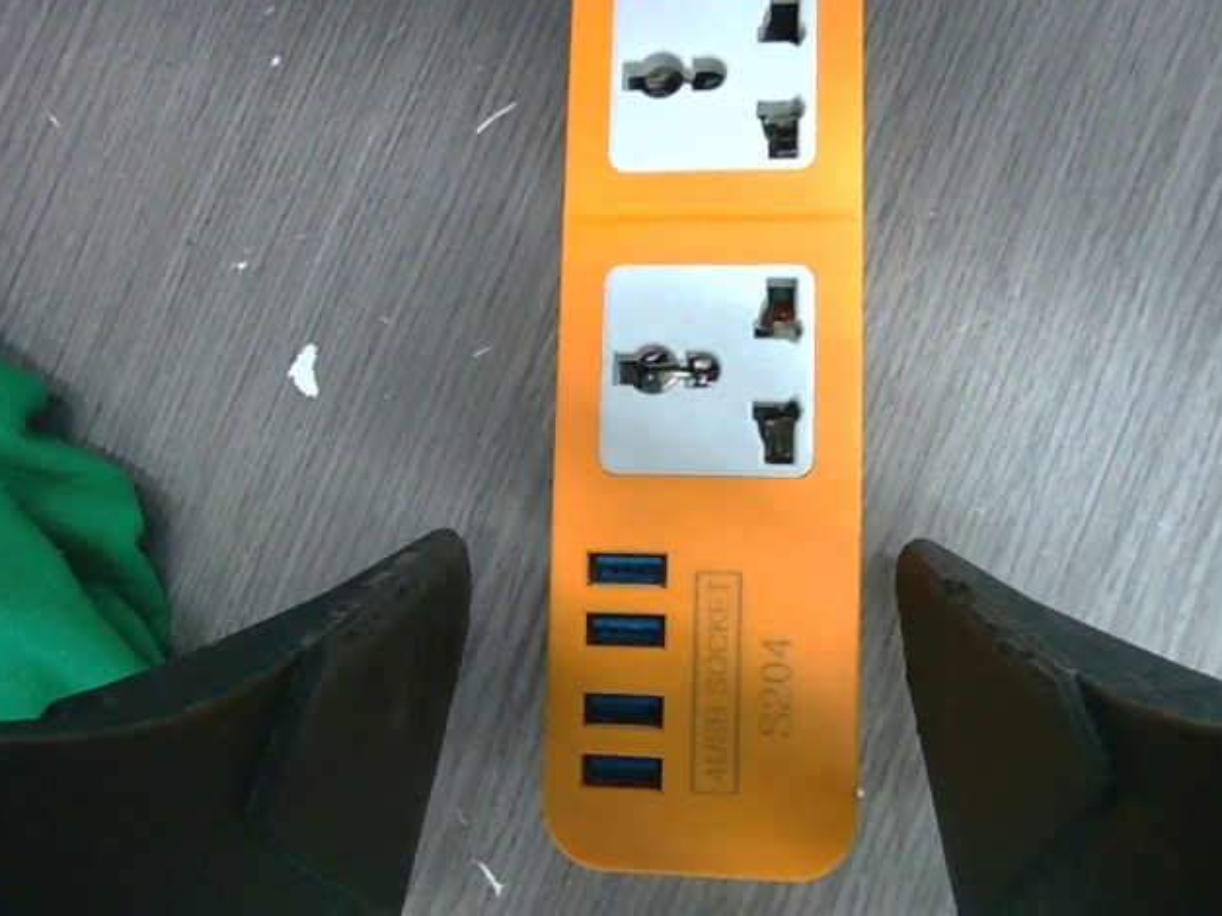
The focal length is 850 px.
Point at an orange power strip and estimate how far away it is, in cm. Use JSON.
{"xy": [710, 306], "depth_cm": 13.3}
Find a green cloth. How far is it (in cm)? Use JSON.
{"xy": [16, 589], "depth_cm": 13.6}
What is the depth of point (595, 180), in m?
0.137
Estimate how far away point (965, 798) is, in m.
0.111
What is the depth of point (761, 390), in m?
0.131
